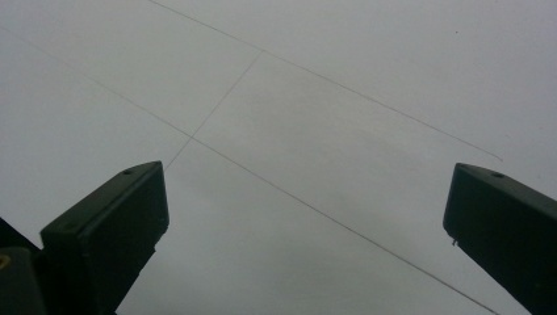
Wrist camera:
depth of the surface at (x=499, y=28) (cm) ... 23.4
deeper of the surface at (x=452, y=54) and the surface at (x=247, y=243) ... surface at (x=452, y=54)
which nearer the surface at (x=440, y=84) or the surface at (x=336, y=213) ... surface at (x=336, y=213)
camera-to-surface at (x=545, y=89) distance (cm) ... 20.8
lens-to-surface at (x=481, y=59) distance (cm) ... 22.2
